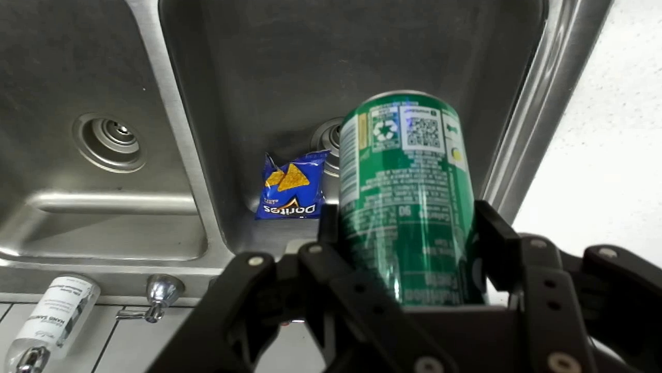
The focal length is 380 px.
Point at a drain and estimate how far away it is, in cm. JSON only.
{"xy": [104, 138], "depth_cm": 58.4}
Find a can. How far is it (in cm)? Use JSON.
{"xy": [407, 234], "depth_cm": 13.2}
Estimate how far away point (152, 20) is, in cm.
35.3
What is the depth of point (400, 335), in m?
0.077
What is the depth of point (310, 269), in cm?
11.3
